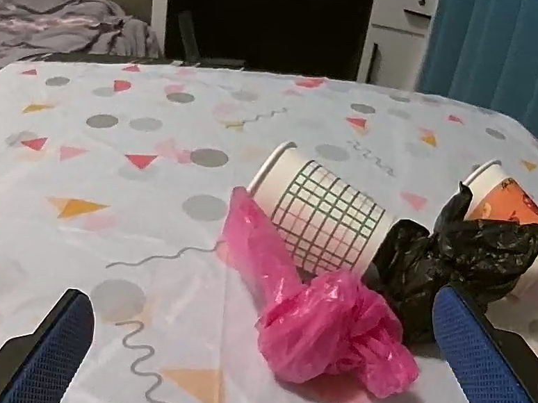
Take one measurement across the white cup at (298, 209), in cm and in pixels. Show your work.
True size ~ 7.8 cm
Edge pixels: (254, 178), (371, 261)
Apparent size = sqrt((371 - 254)**2 + (261 - 178)**2) = 143 px
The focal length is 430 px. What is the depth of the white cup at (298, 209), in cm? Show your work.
Depth = focal length * true size / apparent size = 430 * 7.8 / 143 = 23.5 cm
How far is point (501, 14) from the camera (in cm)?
85.9
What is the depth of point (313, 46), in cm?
147.6
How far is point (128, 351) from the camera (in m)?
0.188
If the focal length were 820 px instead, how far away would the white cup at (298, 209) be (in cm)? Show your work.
Depth = focal length * true size / apparent size = 820 * 7.8 / 143 = 44.7 cm
